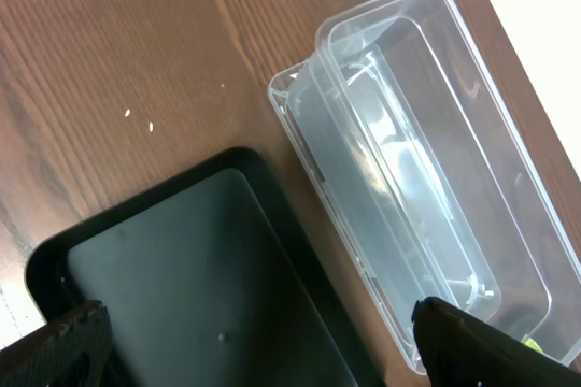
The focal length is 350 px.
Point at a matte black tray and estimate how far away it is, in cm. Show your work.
Location: (194, 258)
Edge pixels: (108, 368), (316, 258)
Apparent span = √((316 - 108)² + (368 - 258)²) = 235 px
Actual span ≈ 19.0 cm
Distance from the camera = focal length × actual span / apparent span = 350 × 19.0 / 235 = 28.3 cm
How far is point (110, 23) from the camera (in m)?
0.297
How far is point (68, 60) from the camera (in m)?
0.283
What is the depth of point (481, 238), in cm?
35.2
